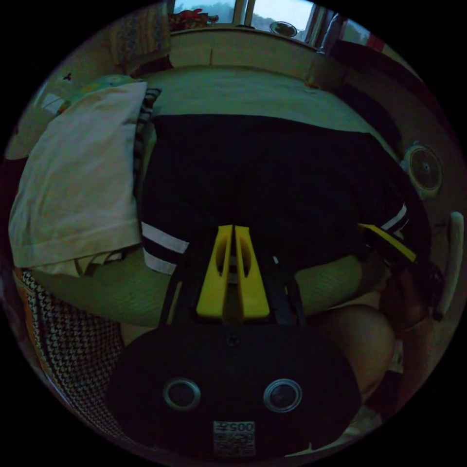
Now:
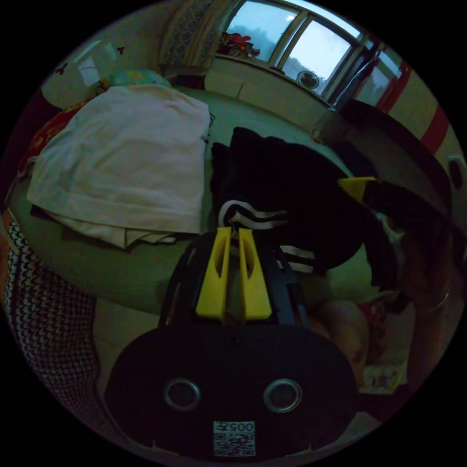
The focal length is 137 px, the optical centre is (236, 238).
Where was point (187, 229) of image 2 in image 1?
[117, 244]
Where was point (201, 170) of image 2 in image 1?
[125, 162]
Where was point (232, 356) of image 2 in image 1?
on the gripper
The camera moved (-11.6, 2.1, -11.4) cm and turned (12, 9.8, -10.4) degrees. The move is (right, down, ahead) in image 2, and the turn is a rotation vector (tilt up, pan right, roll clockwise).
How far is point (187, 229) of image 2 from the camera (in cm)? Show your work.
Same point in image 1: (117, 244)
Lens distortion: too large to triangulate
Depth ≈ 24.2 cm
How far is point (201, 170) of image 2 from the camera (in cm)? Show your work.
Same point in image 1: (125, 162)
Lens distortion: too large to triangulate
Depth ≈ 27.4 cm
